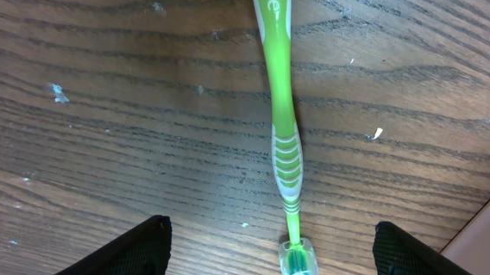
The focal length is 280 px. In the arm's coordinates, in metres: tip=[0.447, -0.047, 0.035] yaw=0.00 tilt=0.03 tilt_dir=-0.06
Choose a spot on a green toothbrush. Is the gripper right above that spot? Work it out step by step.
Green toothbrush: at (290, 171)
Going straight down, the gripper lands at: (267, 164)
Gap right in the image ≈ 0.011 m
Gap up in the image ≈ -0.001 m
Image right, in the arm's axes = (cos(yaw), sin(yaw)) = (cos(0.00), sin(0.00)) = (1.000, 0.000)
Image up, in the arm's axes = (-sin(yaw), cos(yaw)) = (0.000, 1.000)
Move = gap right × image right + gap up × image up = 0.011 × (1.000, 0.000) + (-0.001) × (0.000, 1.000) = (0.011, -0.001) m
Goal = tip + move = (0.447, -0.047) + (0.011, -0.001) = (0.458, -0.048) m
Length of the move = √(0.011² + (-0.001)²) = 0.011 m
Lined up (within 0.02 m)? 0.011 < 0.02, so yes
